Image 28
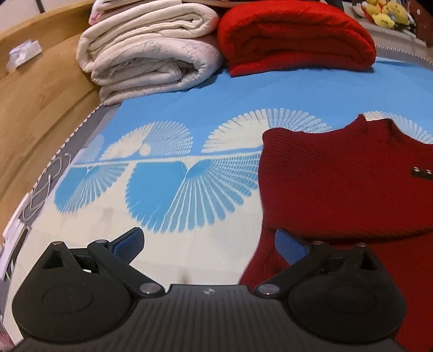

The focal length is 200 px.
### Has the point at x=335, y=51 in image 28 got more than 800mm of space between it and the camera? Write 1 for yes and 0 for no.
0

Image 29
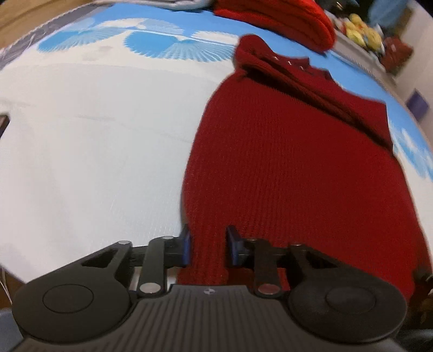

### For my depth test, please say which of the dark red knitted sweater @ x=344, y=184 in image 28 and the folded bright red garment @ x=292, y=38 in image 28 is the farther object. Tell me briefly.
The folded bright red garment.

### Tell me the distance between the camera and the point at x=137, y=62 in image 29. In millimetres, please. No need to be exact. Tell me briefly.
Maybe 295mm.

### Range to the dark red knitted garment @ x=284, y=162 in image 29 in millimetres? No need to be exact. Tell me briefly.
201mm, roughly.

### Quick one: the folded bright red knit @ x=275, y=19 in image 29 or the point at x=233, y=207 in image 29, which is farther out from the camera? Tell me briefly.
I think the folded bright red knit @ x=275, y=19 in image 29.

